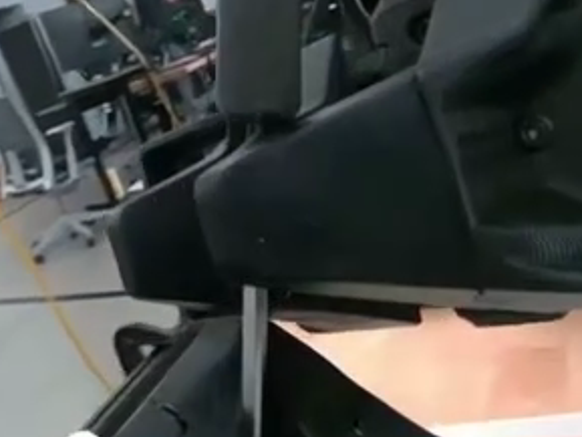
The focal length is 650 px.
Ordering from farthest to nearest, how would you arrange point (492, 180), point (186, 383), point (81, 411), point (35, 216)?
point (35, 216)
point (81, 411)
point (492, 180)
point (186, 383)

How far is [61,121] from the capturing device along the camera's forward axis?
3.94m

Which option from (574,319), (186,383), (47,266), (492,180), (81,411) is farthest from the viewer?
(47,266)

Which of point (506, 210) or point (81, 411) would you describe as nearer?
point (506, 210)

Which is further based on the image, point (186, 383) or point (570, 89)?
point (570, 89)

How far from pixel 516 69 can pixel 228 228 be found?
0.05 meters

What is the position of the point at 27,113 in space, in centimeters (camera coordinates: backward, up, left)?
(-381.9, 65.0, 162.3)

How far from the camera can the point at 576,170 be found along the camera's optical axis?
0.334 feet

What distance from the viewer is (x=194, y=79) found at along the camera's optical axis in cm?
494.9

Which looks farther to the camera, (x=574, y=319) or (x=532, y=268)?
(x=574, y=319)

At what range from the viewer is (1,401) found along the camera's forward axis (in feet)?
8.11

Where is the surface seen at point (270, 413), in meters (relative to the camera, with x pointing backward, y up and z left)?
(-0.082, -0.024, 0.003)

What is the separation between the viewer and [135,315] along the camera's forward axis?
9.624ft

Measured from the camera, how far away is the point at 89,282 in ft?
11.37

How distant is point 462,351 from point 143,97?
427.3cm

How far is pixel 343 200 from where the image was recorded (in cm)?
8.5

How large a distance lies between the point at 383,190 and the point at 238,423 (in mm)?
36

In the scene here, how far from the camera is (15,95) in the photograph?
3.82 metres

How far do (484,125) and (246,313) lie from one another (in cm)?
4.3

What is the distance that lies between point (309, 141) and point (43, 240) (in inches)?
174.71

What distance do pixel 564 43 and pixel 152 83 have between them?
15.225 feet

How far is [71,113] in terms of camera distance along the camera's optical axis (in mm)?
3957

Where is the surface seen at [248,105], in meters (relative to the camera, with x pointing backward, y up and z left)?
(-0.082, 0.014, 0.006)
